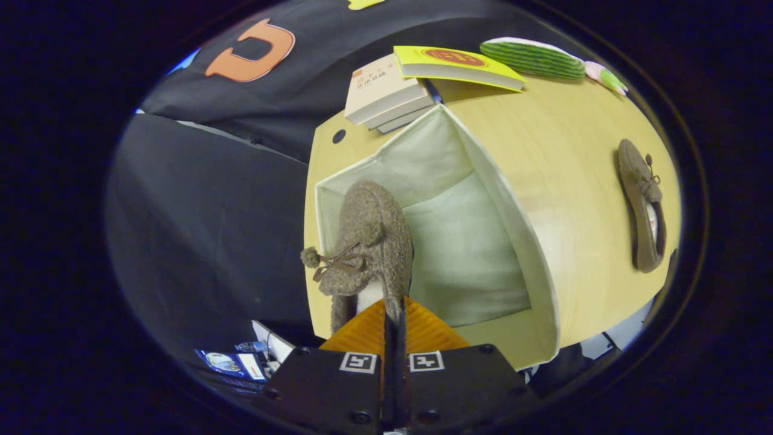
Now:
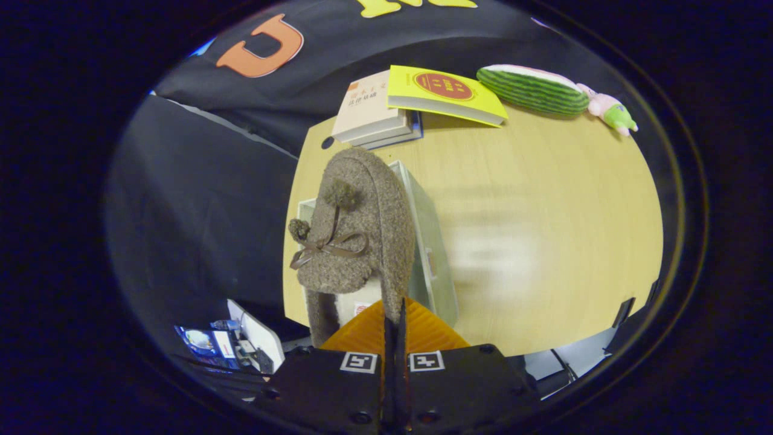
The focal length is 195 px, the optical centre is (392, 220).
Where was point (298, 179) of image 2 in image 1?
[312, 180]
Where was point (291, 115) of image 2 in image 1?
[293, 118]
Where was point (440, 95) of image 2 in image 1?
[456, 62]
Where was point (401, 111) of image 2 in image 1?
[420, 81]
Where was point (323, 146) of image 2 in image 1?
[335, 140]
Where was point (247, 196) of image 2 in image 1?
[259, 209]
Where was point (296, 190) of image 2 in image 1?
[312, 191]
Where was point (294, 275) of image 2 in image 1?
[317, 287]
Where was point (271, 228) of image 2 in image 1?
[289, 241]
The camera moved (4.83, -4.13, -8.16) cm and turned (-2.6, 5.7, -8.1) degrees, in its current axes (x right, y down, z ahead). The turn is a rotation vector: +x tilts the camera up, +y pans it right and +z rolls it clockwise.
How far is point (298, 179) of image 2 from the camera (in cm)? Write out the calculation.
Match in image 1: (312, 180)
Lens distortion: too large to triangulate
Estimated depth: about 59.1 cm
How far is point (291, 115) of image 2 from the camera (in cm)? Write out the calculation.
Match in image 1: (293, 118)
Lens distortion: too large to triangulate
Estimated depth: about 59.2 cm
